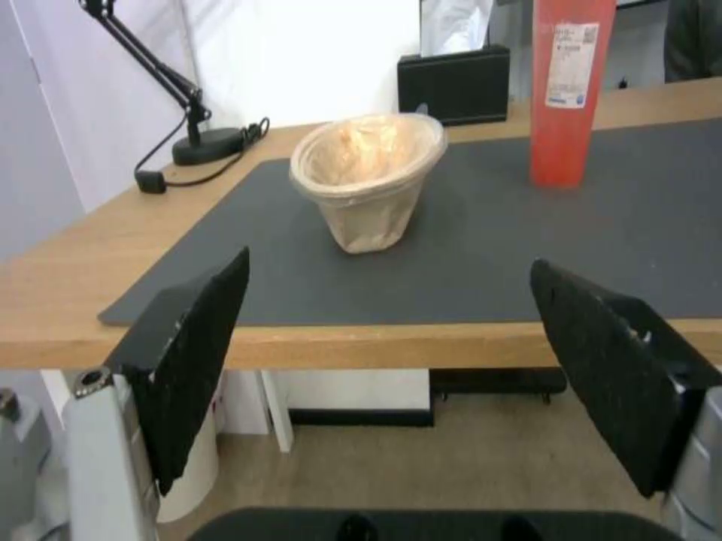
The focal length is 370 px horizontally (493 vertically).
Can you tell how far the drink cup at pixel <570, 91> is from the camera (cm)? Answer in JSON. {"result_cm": 36.1}
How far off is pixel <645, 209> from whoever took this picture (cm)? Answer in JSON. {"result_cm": 34.1}
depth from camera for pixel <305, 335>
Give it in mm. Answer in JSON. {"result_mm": 270}
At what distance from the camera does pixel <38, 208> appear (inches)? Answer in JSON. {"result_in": 34.1}
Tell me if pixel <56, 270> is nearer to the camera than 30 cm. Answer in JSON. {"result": false}
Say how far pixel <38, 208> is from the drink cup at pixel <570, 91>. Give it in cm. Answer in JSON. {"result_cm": 109.7}
